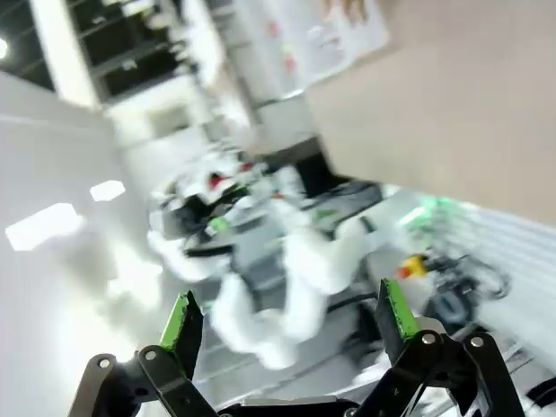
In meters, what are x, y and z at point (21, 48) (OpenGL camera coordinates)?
(-3.728, 2.344, -3.229)

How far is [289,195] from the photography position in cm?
205.5

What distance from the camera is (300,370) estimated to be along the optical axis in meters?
3.47

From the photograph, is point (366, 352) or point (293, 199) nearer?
point (293, 199)

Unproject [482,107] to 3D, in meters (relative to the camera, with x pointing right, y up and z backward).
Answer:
(0.288, 0.144, -0.380)

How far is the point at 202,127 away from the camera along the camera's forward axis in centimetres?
484.3

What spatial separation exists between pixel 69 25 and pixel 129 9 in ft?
3.11

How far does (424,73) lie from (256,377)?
154.61 inches

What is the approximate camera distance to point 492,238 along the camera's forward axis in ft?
2.11

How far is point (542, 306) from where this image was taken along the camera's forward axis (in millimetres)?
538

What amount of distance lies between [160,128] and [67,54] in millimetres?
1918

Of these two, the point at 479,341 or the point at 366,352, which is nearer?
the point at 479,341

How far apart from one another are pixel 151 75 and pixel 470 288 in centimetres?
480.8

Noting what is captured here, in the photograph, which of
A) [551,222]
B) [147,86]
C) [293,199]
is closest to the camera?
[551,222]

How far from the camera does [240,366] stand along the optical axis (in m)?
3.83

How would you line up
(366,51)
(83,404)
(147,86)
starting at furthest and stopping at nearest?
(147,86) → (366,51) → (83,404)

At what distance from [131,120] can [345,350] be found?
169.83 inches

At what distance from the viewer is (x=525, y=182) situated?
36.1 cm

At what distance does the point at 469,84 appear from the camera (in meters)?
0.38

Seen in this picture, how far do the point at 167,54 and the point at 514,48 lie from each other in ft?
16.11

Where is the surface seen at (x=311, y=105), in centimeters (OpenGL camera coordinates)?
(10.1, 31.3, -95.6)

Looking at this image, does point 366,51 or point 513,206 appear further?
point 366,51

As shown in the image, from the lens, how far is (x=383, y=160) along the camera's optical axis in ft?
2.35
